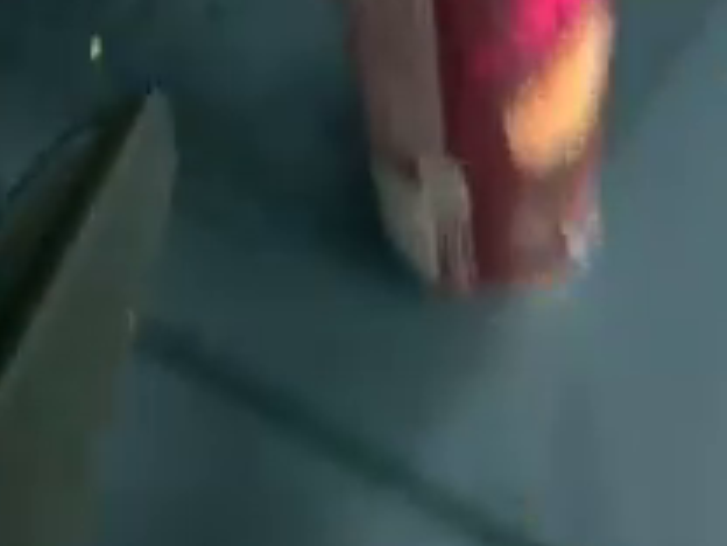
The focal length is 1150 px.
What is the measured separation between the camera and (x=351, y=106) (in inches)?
15.65

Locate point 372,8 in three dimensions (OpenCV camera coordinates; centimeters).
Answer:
(0.2, -5.9, 25.9)

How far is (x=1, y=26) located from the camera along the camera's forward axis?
1.148 ft

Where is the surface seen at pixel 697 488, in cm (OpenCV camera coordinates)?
(9.1, 5.9, 30.7)

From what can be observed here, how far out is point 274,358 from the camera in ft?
1.145

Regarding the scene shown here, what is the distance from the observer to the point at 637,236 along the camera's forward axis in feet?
1.159

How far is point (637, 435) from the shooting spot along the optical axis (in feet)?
1.043

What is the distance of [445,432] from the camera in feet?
1.076

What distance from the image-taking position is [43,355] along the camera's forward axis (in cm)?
10.0

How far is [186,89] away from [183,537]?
0.521 feet

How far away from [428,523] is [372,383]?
0.149 feet

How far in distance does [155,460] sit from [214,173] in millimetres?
98

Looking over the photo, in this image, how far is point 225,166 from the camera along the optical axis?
1.273 ft

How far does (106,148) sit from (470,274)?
227 millimetres

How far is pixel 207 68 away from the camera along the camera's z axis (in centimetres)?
41.4

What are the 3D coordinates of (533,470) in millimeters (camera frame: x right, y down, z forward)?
(47, 54, 318)
